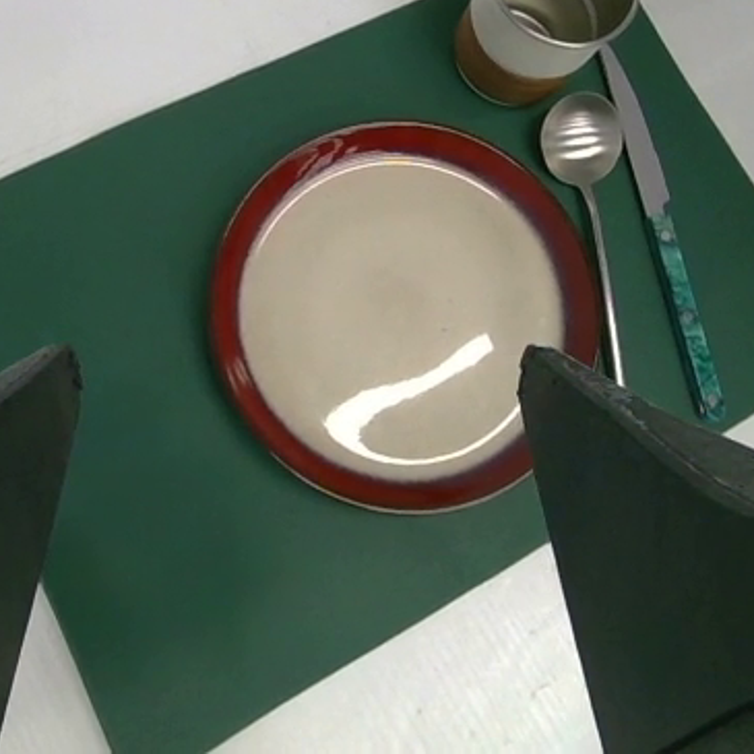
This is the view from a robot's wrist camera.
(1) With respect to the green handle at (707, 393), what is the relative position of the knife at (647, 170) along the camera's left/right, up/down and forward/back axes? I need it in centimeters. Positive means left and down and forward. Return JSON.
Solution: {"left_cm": 1.9, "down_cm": -12.3, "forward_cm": 3.1}
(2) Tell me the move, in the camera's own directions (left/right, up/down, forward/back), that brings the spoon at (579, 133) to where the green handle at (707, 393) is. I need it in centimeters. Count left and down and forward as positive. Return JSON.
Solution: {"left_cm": -6.4, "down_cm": 14.1, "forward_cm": -1.5}
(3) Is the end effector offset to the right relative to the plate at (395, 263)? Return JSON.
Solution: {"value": false}
